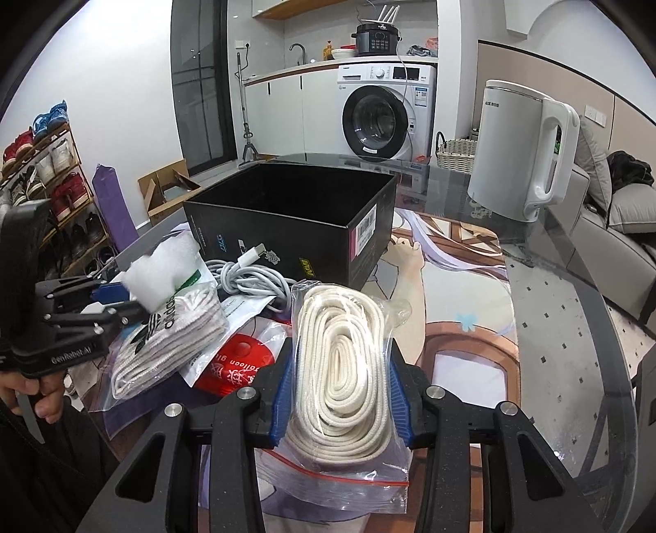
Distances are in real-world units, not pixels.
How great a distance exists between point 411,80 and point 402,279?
134.1 centimetres

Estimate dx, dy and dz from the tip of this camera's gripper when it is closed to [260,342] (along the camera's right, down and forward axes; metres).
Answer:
(-0.050, -0.001, 0.017)

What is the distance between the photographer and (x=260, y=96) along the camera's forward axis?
1715mm

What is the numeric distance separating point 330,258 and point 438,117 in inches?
53.45

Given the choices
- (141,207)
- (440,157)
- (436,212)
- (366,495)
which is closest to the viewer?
(366,495)

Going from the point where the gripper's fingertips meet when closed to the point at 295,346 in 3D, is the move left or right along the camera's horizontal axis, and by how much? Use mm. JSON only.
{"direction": "left", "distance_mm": 22}

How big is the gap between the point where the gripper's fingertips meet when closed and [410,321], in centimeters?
7.8

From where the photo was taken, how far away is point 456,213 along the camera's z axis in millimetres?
334

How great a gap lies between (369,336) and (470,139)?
1.528 m

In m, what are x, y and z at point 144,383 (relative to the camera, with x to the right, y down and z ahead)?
(-0.117, 0.059, 0.108)

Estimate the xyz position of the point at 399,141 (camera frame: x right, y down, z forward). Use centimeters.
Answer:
(31.8, -76.4, 116.5)

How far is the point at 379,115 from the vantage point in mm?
1285

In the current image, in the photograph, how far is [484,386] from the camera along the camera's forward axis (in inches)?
5.47

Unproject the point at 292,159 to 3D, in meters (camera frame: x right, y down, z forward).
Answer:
(-0.122, -0.325, 0.594)

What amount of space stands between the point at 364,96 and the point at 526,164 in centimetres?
124.5

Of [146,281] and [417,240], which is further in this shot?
[417,240]

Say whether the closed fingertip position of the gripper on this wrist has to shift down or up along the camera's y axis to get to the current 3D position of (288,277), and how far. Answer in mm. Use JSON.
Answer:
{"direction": "up", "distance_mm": 41}

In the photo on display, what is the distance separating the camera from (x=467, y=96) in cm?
102.7

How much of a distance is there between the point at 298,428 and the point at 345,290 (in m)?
0.073

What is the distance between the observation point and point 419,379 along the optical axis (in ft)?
0.285

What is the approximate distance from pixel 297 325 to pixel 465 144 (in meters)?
1.407

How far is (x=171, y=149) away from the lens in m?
1.111

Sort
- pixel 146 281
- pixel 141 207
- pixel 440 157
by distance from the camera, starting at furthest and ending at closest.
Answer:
pixel 141 207, pixel 440 157, pixel 146 281

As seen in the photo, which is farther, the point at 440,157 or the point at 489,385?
the point at 440,157

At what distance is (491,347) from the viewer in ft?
0.531

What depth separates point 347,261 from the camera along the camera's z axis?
0.163 metres

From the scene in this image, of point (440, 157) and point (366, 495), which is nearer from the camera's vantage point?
point (366, 495)
